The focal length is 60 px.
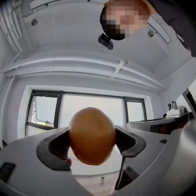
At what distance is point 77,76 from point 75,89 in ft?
0.903

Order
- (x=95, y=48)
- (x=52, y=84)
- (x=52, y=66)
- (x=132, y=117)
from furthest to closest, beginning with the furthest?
(x=132, y=117), (x=95, y=48), (x=52, y=84), (x=52, y=66)

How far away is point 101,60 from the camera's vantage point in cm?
76.0

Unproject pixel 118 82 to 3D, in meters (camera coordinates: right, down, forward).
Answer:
(0.493, -0.363, 1.334)

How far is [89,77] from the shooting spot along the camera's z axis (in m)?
1.182

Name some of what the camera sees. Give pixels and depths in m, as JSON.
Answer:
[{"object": "food", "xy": [92, 135], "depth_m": 0.062}]

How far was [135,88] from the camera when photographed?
1.434m

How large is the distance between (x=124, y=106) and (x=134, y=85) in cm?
63.8

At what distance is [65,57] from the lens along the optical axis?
64.3cm

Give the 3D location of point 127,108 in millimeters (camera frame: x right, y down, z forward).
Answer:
(794, 273, 1474)

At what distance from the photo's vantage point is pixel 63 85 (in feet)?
3.274

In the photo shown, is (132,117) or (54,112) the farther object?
(132,117)

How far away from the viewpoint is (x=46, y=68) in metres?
0.721

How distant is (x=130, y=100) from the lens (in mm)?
1580

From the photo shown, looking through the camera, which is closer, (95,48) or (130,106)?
(95,48)

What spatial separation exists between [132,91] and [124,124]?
876mm

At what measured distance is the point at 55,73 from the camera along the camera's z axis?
967 millimetres

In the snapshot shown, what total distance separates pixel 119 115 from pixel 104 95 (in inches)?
25.59
